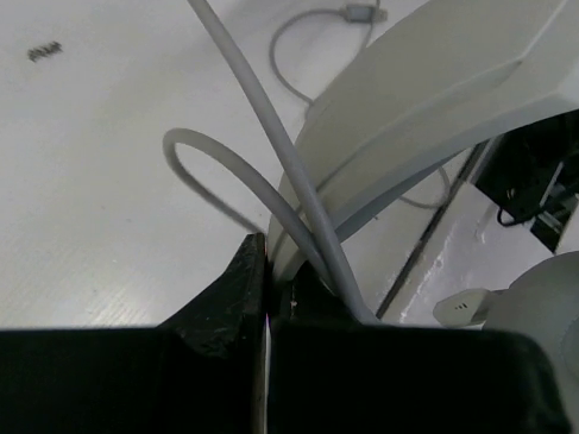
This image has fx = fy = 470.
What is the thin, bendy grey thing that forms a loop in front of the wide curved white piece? A grey cable
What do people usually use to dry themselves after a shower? A towel
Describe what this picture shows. A close-up view past dark gripper fingers shows a wide, curved white band and looping grey cables above a pale surface.
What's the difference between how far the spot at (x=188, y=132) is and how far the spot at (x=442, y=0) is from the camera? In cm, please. 33.2 cm
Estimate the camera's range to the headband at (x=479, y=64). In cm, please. 7.9 cm
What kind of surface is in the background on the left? It is a smooth, pale surface with a few small dark marks on it.
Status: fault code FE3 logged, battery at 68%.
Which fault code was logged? The logged fault code is FE3.
